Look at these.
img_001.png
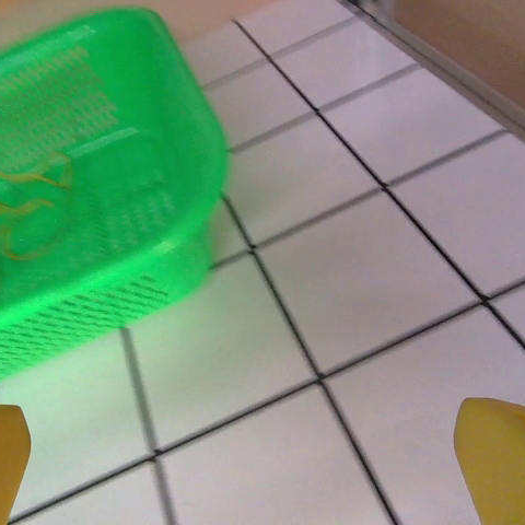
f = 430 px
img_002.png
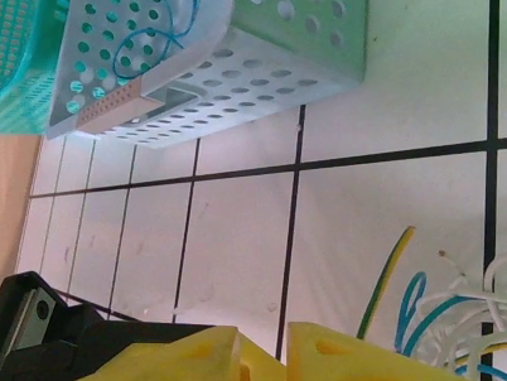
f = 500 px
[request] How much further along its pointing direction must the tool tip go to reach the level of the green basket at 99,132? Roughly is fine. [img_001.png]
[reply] About 33 centimeters, forward only.
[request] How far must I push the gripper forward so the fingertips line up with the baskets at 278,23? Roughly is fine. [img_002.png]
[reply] Roughly 12 centimeters ahead of the tips.
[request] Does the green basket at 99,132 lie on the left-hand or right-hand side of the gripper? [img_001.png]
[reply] Left, as far as I can tell.
